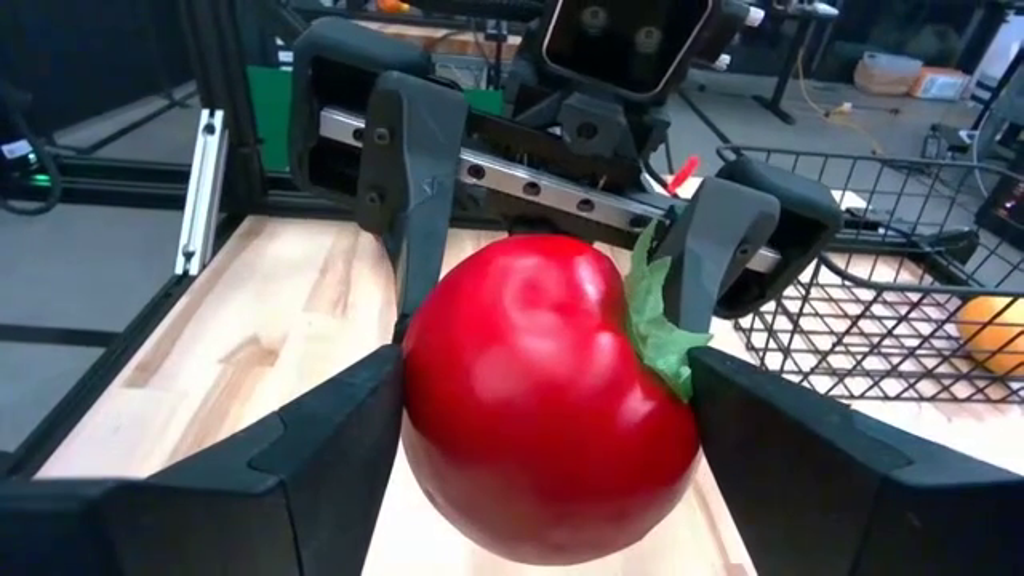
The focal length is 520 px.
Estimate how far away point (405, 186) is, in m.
0.141
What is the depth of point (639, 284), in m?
0.103
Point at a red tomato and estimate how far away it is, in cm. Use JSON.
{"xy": [549, 432], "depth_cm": 8.9}
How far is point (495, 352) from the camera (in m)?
0.093
